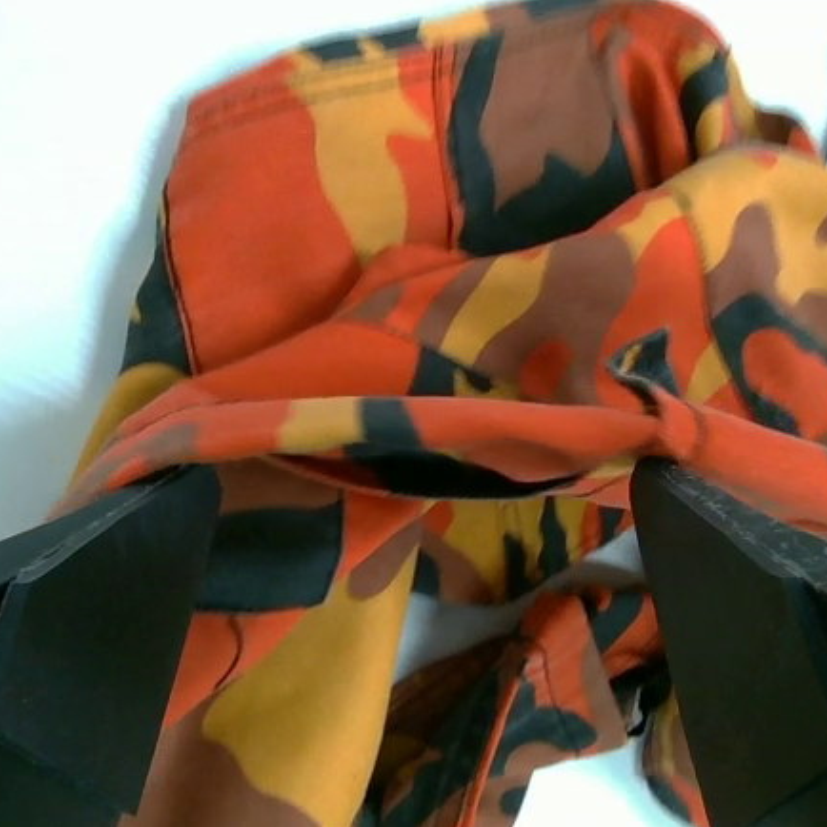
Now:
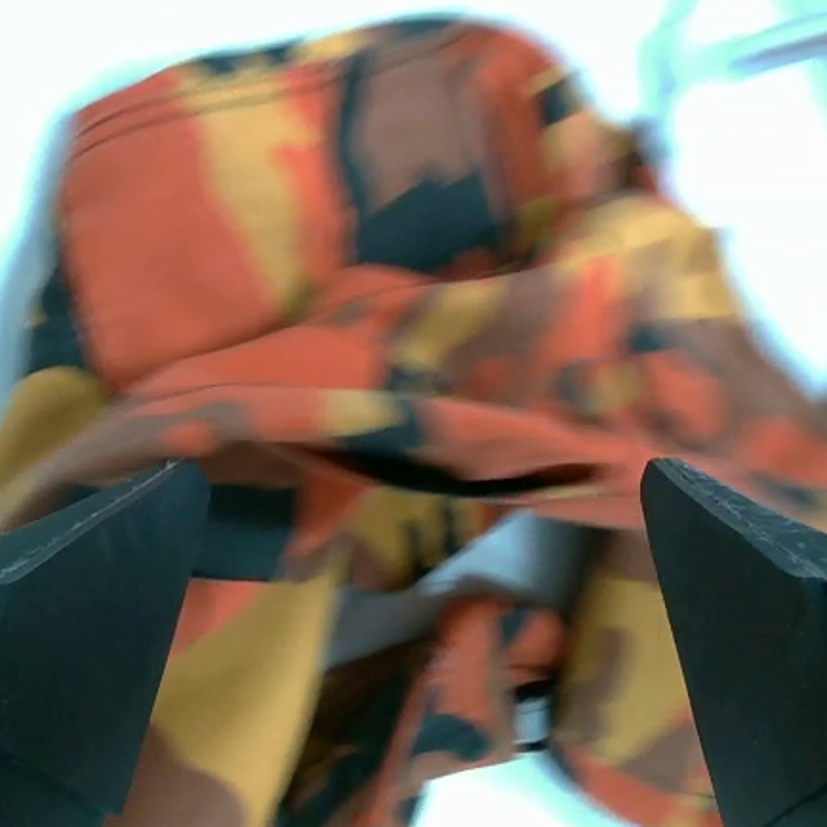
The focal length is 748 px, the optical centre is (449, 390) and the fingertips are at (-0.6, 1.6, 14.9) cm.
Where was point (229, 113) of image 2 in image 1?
[349, 98]
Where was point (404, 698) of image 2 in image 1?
[492, 700]
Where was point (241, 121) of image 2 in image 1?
[361, 106]
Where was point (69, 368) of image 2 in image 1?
[160, 365]
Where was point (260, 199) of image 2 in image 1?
[373, 189]
